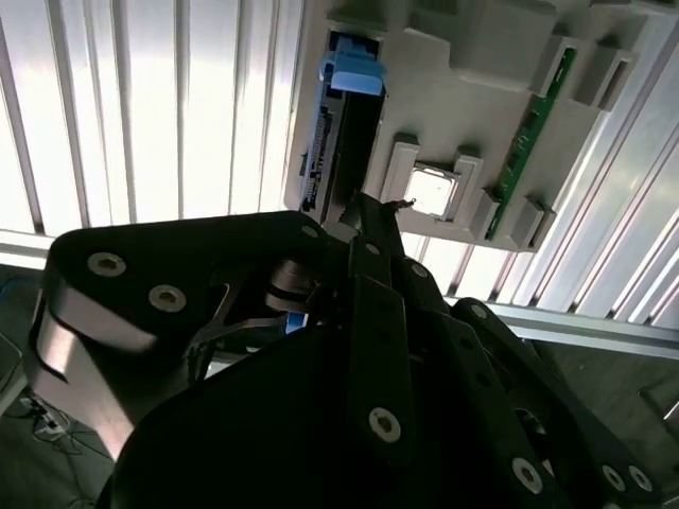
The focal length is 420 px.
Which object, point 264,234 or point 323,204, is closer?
point 264,234

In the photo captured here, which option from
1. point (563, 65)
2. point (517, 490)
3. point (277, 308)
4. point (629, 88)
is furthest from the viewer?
point (629, 88)

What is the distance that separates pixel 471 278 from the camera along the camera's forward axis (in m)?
0.371

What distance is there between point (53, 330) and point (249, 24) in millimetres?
252

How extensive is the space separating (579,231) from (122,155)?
14.44 inches

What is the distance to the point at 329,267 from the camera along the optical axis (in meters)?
0.111

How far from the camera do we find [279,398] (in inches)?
2.74

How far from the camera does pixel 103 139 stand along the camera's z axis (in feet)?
1.008

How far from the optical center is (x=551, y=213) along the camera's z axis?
305 millimetres

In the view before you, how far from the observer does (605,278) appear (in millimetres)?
369

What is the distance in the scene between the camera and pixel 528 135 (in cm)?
28.0

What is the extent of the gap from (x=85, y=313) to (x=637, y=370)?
69.77 inches

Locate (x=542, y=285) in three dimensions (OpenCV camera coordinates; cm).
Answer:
(18.4, 3.0, 37.6)

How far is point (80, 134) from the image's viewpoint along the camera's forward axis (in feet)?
1.001

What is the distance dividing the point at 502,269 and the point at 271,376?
0.333 meters

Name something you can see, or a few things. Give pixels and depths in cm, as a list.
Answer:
- green memory stick (536,121): 27.4 cm

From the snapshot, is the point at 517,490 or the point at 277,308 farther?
the point at 277,308

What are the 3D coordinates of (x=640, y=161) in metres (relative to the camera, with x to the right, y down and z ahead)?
(0.227, -0.068, 0.312)
